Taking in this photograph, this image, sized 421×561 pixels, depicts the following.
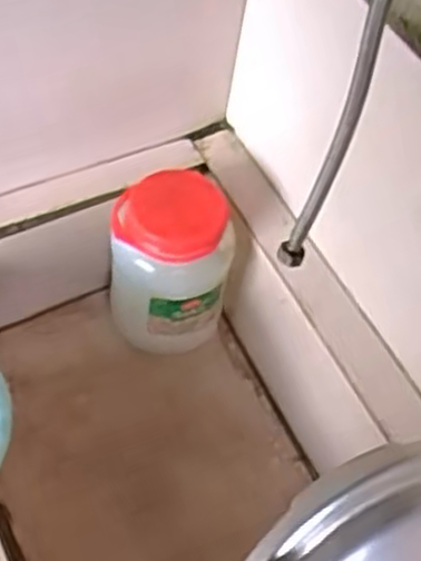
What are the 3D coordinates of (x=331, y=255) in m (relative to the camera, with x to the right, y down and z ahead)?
(0.153, -0.032, 1.061)

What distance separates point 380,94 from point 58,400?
2.152ft

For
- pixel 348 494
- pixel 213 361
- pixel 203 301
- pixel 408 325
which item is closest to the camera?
pixel 348 494

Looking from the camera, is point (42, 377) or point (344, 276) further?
point (42, 377)

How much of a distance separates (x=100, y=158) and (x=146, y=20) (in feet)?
0.83

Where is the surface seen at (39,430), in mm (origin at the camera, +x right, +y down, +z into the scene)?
(-252, 221, 1217)

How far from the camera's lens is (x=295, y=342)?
1260 mm

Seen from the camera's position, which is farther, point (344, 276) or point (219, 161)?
point (219, 161)

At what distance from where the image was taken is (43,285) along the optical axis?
1289 millimetres

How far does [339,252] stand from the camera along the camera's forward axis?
3.461ft

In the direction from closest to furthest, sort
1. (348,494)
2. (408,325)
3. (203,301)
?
(348,494)
(408,325)
(203,301)

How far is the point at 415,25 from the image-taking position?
35.15 inches

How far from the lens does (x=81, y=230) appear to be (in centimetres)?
121.8

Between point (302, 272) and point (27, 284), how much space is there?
438mm

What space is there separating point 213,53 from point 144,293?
349 millimetres

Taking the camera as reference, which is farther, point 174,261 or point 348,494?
point 174,261

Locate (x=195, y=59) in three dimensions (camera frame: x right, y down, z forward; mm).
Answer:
(-21, -306, 1142)

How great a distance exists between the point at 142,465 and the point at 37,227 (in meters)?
0.38

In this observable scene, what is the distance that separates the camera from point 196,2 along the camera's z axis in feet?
3.42

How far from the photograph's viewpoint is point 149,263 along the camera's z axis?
114.6 centimetres

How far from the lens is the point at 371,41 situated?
59.8 cm

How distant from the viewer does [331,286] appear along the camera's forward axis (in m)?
1.08

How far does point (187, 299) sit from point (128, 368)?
177mm
